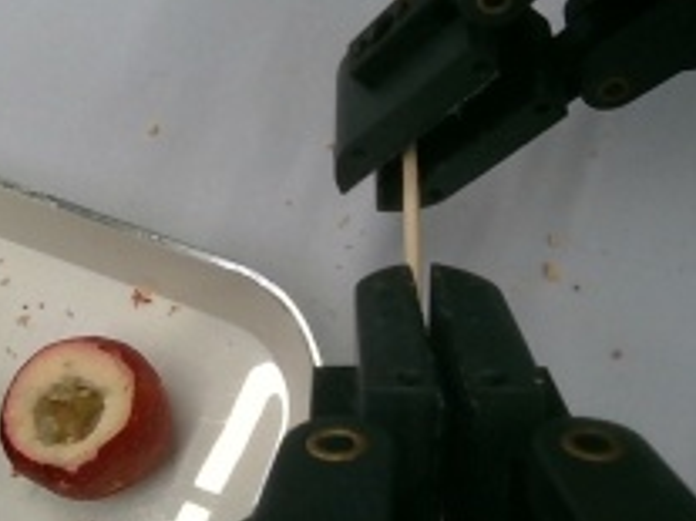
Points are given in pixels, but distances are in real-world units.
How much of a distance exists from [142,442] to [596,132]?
12.7cm

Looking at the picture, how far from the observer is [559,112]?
0.123m

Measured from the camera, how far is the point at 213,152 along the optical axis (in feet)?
0.595

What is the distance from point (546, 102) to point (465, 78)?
16mm

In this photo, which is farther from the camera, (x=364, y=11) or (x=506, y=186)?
(x=364, y=11)

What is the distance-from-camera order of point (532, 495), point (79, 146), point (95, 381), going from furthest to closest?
point (79, 146) > point (95, 381) > point (532, 495)

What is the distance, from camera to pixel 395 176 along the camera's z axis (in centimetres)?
13.9

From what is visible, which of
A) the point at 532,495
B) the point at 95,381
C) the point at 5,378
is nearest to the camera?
the point at 532,495

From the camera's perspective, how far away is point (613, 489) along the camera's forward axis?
62 millimetres

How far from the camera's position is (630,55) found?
11.5cm

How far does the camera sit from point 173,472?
0.488ft

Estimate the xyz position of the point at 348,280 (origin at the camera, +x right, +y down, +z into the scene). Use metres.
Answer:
(0.000, 0.005, 0.167)

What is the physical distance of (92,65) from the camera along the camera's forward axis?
0.631 feet

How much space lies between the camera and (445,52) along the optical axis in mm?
115

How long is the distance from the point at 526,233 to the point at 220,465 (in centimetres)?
8.6

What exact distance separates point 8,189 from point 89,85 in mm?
45

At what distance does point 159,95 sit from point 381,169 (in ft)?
0.253

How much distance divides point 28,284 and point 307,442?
0.388 ft

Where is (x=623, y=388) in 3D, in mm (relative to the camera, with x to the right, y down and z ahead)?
(59, 27, 155)

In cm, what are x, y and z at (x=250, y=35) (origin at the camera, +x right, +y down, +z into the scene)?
(-2.6, -5.9, 19.5)

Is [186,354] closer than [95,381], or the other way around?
[95,381]

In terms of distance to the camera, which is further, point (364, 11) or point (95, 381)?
point (364, 11)

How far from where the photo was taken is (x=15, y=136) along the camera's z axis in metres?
0.185
